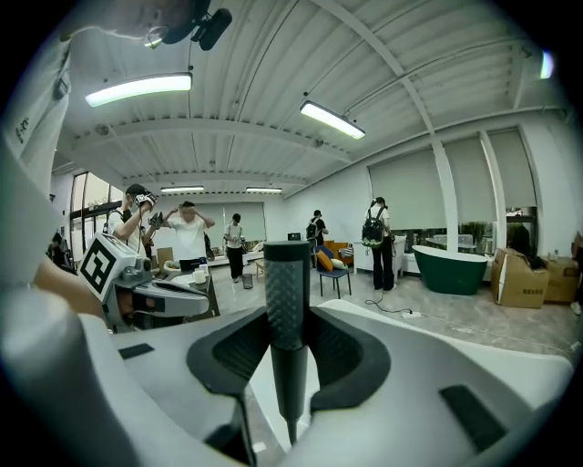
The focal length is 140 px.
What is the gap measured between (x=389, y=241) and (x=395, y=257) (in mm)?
515

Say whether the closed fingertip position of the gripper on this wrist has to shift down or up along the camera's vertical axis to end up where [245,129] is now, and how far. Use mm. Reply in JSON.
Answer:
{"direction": "up", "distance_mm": 1728}

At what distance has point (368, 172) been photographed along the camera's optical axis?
9.468 ft

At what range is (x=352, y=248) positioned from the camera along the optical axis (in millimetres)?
3346

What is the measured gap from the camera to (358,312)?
744 millimetres

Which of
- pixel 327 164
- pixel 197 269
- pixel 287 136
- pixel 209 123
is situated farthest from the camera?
pixel 327 164

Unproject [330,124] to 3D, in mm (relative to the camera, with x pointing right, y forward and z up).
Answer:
(523, 1530, 1589)

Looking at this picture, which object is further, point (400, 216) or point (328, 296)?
point (400, 216)

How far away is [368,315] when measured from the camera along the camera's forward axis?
0.687 metres

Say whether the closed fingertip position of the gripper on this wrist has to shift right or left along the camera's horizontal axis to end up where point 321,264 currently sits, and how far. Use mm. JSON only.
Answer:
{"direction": "right", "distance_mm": 464}

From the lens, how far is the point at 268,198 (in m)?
5.156

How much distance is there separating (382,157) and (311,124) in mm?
1806

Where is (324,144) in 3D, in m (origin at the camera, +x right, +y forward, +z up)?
(0.670, 2.458, 1.964)

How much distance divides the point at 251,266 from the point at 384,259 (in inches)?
158.82

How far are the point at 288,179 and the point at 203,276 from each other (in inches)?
154.35

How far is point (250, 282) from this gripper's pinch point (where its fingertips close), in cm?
298.1

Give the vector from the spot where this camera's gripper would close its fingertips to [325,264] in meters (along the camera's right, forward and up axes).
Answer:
(0.516, 1.935, -0.322)

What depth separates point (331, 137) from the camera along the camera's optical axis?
7.428 feet

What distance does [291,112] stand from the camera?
1600mm

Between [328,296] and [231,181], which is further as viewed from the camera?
[231,181]

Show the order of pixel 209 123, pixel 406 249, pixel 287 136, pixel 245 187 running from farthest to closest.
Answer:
pixel 245 187 > pixel 406 249 > pixel 287 136 > pixel 209 123

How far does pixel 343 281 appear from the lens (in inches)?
101.51

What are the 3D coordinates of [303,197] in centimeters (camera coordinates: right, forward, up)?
(44.4, 508.5, 162.4)

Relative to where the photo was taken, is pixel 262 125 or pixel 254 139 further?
pixel 254 139

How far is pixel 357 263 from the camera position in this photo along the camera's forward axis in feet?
9.421

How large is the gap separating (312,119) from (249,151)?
145.6 cm

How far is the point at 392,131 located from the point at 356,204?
1849mm
